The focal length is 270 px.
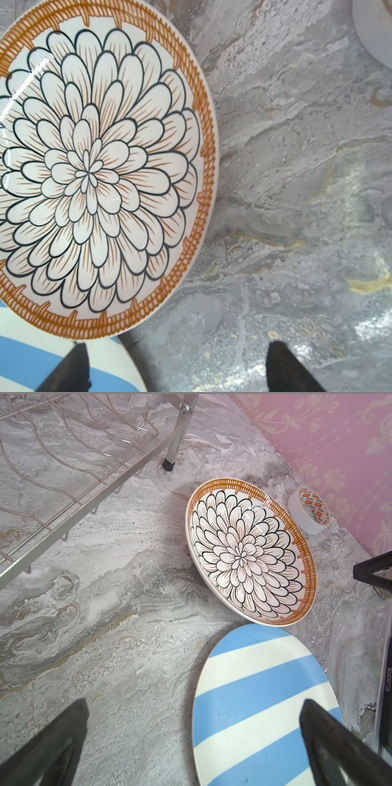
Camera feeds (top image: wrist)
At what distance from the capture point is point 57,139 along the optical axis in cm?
21.3

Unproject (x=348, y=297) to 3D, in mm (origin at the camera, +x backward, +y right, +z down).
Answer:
(-152, 83, 52)

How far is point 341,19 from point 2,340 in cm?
33.7

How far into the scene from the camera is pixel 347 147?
0.503ft

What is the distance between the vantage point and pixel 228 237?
0.172m

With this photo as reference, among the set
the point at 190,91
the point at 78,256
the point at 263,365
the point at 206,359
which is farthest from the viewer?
the point at 78,256

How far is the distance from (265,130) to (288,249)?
0.223 feet

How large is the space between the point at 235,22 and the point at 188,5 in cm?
3.7

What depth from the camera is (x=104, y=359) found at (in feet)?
0.635

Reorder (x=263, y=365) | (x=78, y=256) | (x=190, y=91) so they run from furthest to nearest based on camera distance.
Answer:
(x=78, y=256) → (x=190, y=91) → (x=263, y=365)

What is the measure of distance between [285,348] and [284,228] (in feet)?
0.291

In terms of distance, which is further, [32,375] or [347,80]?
[32,375]

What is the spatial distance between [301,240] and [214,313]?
7.1 centimetres

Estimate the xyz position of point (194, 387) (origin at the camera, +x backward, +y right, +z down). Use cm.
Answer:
(-17.7, -0.1, 12.1)

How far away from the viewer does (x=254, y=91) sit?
0.169 metres

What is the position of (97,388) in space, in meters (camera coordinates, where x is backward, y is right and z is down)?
(-0.196, -0.076, 0.139)

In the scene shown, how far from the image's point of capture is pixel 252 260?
167 millimetres

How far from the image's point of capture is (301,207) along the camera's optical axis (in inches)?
6.28

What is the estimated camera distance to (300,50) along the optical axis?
6.35 inches

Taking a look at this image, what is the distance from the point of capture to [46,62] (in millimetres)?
199

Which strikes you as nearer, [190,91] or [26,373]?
[190,91]

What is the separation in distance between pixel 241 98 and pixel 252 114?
0.012 m

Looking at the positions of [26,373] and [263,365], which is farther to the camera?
[26,373]
